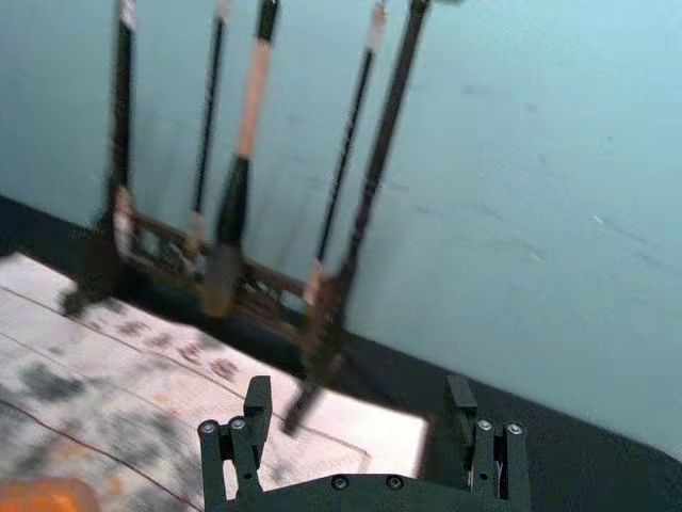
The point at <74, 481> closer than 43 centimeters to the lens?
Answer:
Yes.
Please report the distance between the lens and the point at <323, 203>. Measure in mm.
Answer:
466 millimeters.
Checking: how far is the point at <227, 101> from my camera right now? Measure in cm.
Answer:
47 centimeters.
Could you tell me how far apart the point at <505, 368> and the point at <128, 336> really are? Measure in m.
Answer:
0.39 meters.
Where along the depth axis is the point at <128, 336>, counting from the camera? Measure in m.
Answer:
0.40 meters.
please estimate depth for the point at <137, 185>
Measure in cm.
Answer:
54 centimeters.
